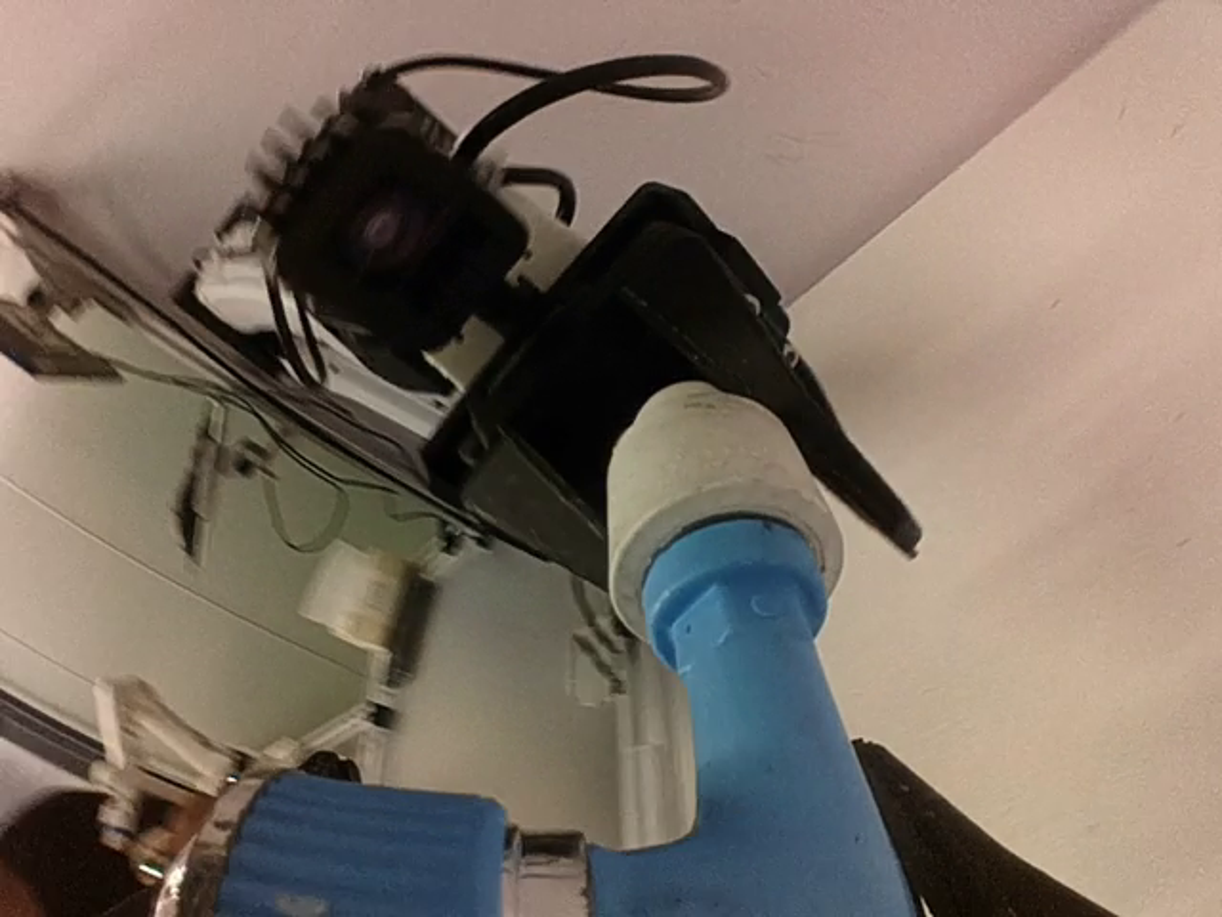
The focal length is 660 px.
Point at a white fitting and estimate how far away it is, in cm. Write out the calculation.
Location: (707, 453)
Opposite edges: (610, 525), (807, 473)
Size in the image = √((807 − 610)² + (525 − 473)²) = 204 px
Physical size ≈ 3.3 cm
Distance from the camera = focal length × physical size ÷ size in the image = 660 × 3.3 ÷ 204 = 10.7 cm
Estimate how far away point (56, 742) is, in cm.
246.9
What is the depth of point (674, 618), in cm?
9.5
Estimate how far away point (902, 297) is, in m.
0.496
